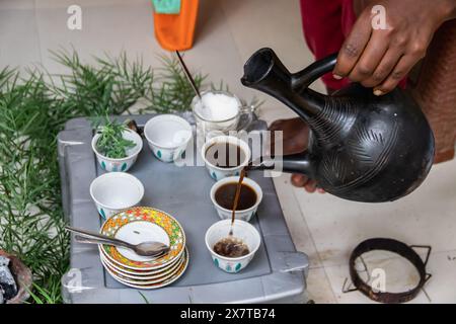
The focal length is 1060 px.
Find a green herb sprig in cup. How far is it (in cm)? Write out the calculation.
Pixel: (112, 139)
Edges: (105, 116), (120, 158)
Apparent size = sqrt((120 - 105)^2 + (158 - 116)^2) = 45 px
Real size ≈ 6.1 cm
Distance from the camera = focal length * real size / apparent size = 1060 * 6.1 / 45 = 143.7 cm
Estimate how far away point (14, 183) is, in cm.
155.9
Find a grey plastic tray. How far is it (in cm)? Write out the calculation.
Pixel: (194, 219)
Edges: (62, 190), (303, 281)
Apparent size = sqrt((303 - 62)^2 + (281 - 190)^2) = 258 px
Real size ≈ 34.2 cm
Distance from the camera = focal length * real size / apparent size = 1060 * 34.2 / 258 = 140.5 cm
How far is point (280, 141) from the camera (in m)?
1.750
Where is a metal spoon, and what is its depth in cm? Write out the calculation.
Pixel: (112, 241)
Edges: (65, 228), (167, 252)
Apparent size = sqrt((167 - 65)^2 + (252 - 228)^2) = 105 px
Real size ≈ 13.6 cm
Distance from the camera = focal length * real size / apparent size = 1060 * 13.6 / 105 = 137.3 cm
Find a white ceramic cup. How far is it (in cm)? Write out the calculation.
Pixel: (237, 233)
Edges: (215, 264), (249, 224)
Apparent size = sqrt((249 - 215)^2 + (264 - 224)^2) = 52 px
Real size ≈ 7.0 cm
Distance from the camera = focal length * real size / apparent size = 1060 * 7.0 / 52 = 142.7 cm
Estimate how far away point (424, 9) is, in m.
1.283
